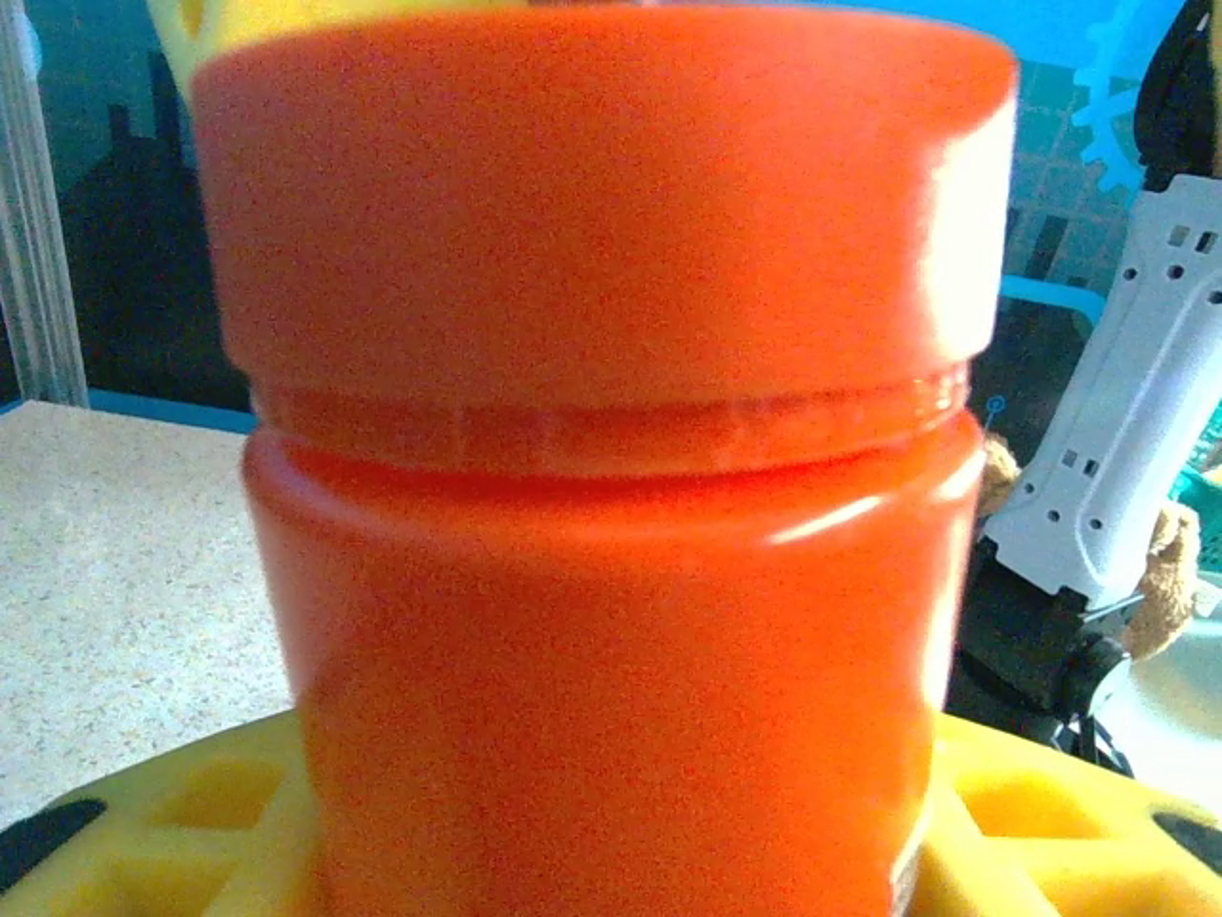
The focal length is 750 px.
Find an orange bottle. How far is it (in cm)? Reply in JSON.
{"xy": [608, 295], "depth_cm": 4.2}
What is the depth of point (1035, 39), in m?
0.56
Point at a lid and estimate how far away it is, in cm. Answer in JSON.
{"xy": [527, 209], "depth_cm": 4.1}
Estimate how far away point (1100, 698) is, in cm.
37.9
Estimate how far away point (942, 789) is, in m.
0.07
